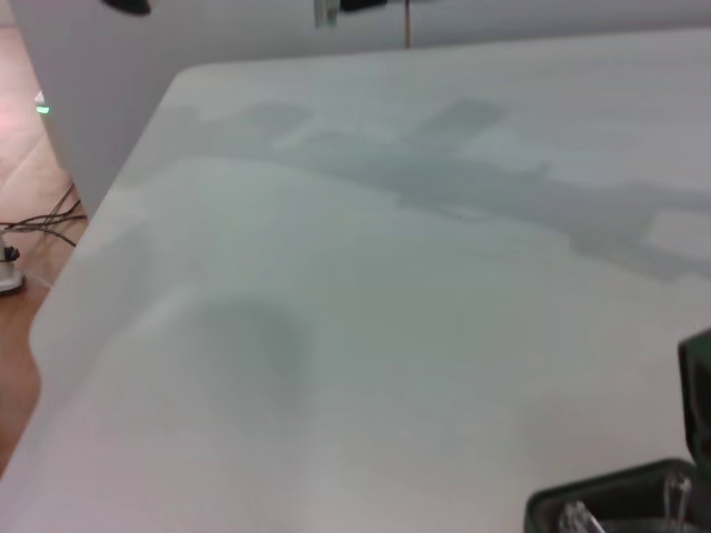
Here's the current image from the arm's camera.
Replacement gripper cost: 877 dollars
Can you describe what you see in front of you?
I see a mostly empty pale table with soft shadows across it. A dark open container with clear, shiny items inside is at the lower right, and part of a brownish floor shows on the left. A plain light-coloured surface stands behind the table.
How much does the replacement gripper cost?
The replacement gripper costs 877 dollars.
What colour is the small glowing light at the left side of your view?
The small glowing light is green.
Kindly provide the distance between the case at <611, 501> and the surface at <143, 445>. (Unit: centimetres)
18.4 cm
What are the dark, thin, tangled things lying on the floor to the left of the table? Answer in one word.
Cables
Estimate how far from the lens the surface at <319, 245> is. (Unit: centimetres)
39.6 cm
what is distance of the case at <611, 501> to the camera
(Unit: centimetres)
23.5 cm
